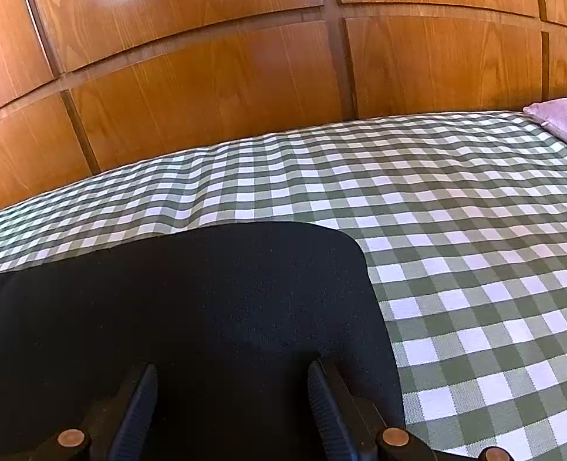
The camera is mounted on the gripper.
Judging from the image, how far is the point at (423, 319) from the point at (431, 149)?
(A) 9.6 in (B) 2.8 in (C) 5.2 in
=> A
What's the depth of the point at (265, 76) in this frame?
(A) 7.0 in (B) 18.5 in (C) 4.3 in (D) 11.3 in
=> B
Based on this photo, what's the distance between the point at (395, 404) and the point at (412, 2)?
(A) 20.5 in (B) 4.4 in (C) 9.5 in
=> A
Roughly how much farther back than the point at (454, 413) is the point at (431, 149)?
(A) 9.2 in (B) 5.3 in (C) 3.1 in
=> A
Checking: how far is the point at (423, 319) from my camera right now?
(A) 30.1 in (B) 63.0 in (C) 6.9 in (D) 14.4 in
=> C
the depth at the point at (395, 404)?
(A) 4.9 in (B) 2.1 in (C) 3.2 in
=> A
How far away does the point at (320, 212) sit from the point where this was shot?
(A) 10.8 in (B) 5.1 in (C) 23.3 in
=> A
does the point at (412, 2) exceed 10 in in distance from the camera
(A) No (B) Yes
=> B
